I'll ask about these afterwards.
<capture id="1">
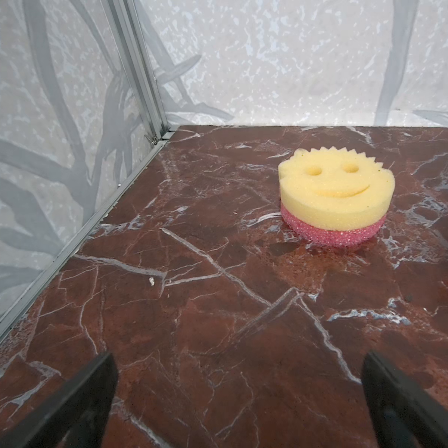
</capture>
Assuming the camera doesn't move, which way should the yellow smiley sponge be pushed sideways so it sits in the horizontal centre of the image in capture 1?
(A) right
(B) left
B
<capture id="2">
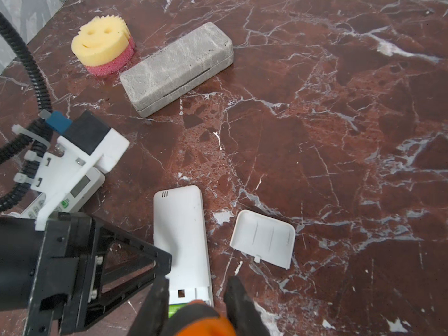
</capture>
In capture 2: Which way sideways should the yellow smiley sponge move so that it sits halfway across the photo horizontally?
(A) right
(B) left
A
